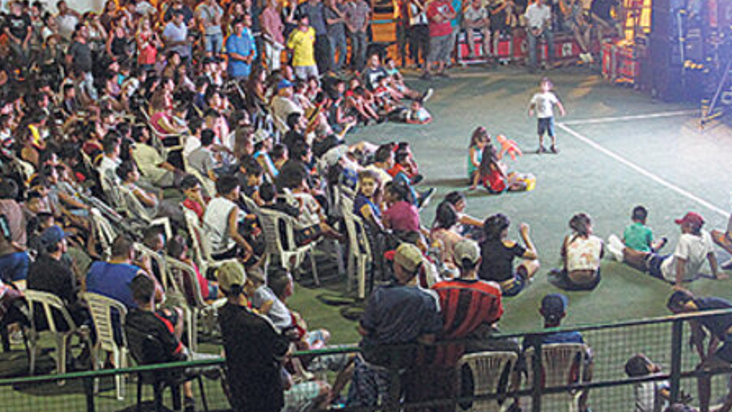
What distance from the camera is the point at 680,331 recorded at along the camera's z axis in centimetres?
823

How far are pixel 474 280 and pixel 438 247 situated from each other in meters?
2.88

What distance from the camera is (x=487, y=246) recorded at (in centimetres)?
1176

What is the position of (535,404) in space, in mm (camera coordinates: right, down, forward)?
(993, 1173, 8126)

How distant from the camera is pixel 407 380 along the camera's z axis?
319 inches

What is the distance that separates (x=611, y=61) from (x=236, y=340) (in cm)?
1807

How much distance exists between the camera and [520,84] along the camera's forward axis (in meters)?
23.5

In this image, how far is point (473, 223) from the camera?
13.4 meters

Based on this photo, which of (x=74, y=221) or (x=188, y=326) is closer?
(x=188, y=326)

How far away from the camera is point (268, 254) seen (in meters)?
12.5

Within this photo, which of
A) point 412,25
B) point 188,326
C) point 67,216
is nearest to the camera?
point 188,326

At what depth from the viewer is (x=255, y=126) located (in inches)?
640

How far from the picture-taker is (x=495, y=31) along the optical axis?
84.5ft

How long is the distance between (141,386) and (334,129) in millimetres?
9531

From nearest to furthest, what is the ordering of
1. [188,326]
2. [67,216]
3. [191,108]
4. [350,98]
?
1. [188,326]
2. [67,216]
3. [191,108]
4. [350,98]

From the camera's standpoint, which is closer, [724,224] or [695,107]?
[724,224]

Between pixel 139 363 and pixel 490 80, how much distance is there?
52.0 feet

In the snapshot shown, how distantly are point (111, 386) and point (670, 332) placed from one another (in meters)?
3.90

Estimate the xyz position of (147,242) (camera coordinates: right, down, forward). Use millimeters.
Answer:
(-1753, 296, 10812)

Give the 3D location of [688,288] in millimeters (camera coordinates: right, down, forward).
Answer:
(2897, 743, 12504)

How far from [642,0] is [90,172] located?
46.8 feet

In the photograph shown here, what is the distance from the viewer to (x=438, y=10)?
23871mm
